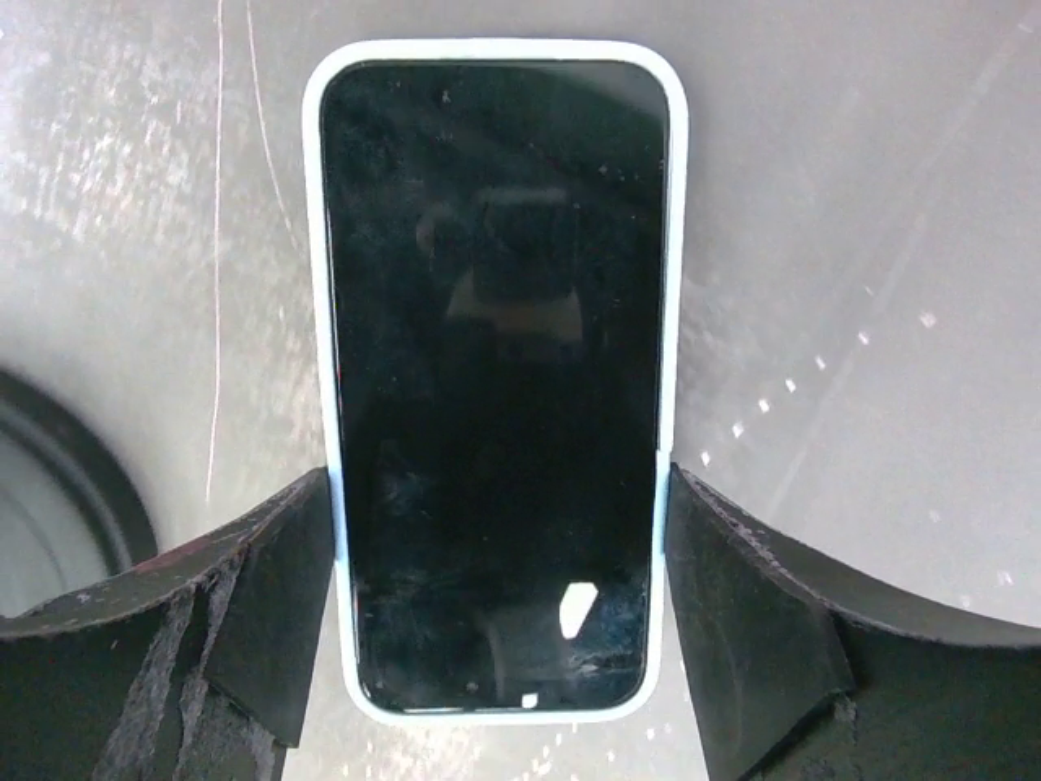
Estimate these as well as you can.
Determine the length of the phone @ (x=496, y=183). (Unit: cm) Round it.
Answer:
That's around 15 cm.
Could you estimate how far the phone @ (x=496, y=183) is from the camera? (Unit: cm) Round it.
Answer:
13 cm, roughly.
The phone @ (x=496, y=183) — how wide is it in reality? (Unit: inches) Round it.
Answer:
Around 3 in, I'd say.
